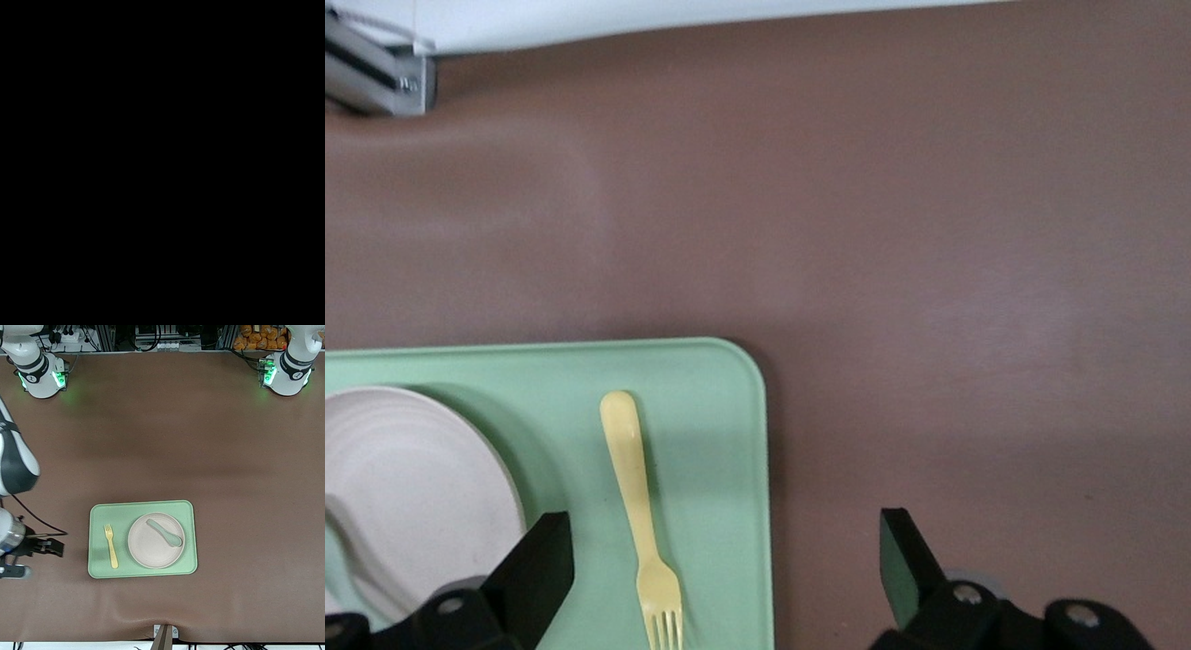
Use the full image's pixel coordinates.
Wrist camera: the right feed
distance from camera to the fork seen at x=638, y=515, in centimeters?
~31.7 centimeters
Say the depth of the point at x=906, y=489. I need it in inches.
~11.9 inches
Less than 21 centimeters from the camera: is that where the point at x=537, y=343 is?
no
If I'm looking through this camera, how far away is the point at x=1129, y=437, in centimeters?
~28.6 centimeters
